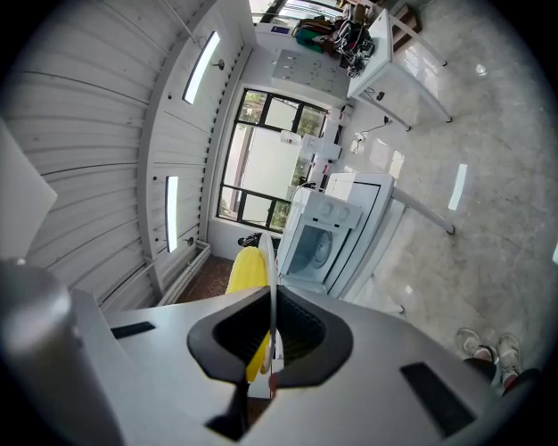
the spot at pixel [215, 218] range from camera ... 349.4 centimeters
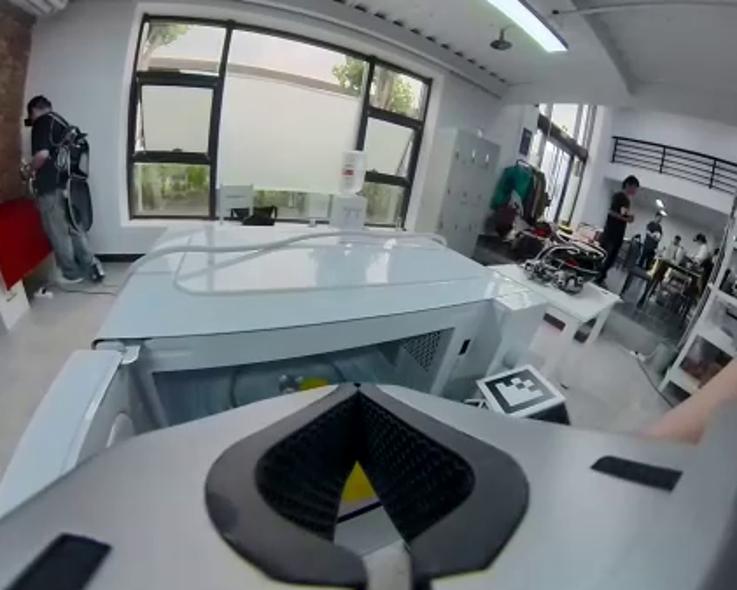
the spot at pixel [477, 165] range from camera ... 307.2 centimeters
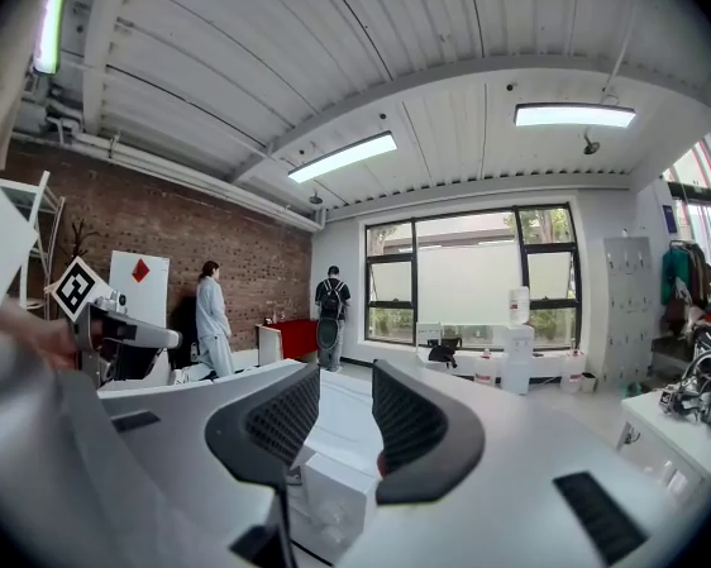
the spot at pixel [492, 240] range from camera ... 254.4 centimeters
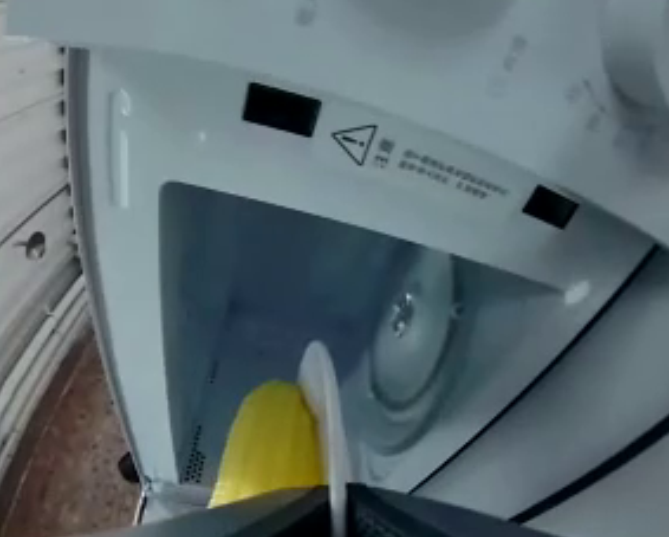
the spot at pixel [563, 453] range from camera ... 16.9 centimeters
